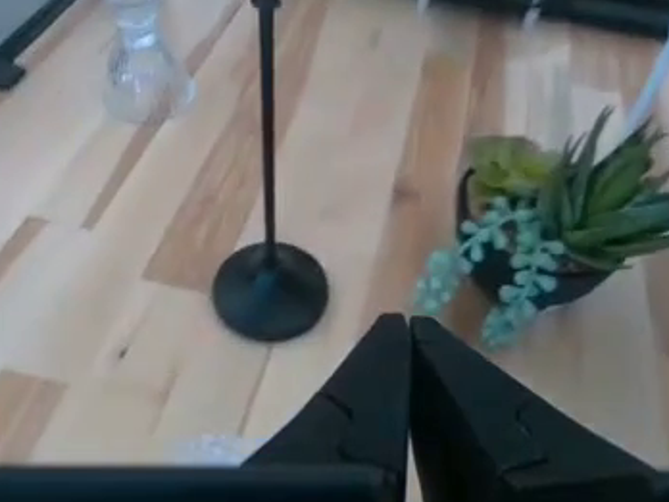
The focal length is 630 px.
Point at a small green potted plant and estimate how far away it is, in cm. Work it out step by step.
Location: (564, 212)
Endpoints: (418, 283), (652, 150)
Span in the image = sqrt((652 - 418)^2 + (283 - 150)^2) = 269 px
Real span: about 13.6 cm
Depth = focal length * real span / span in the image = 630 * 13.6 / 269 = 31.9 cm
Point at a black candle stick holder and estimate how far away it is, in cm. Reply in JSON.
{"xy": [268, 287], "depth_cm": 35.4}
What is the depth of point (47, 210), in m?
0.395
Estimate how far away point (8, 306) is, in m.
0.347
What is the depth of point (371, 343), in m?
0.091
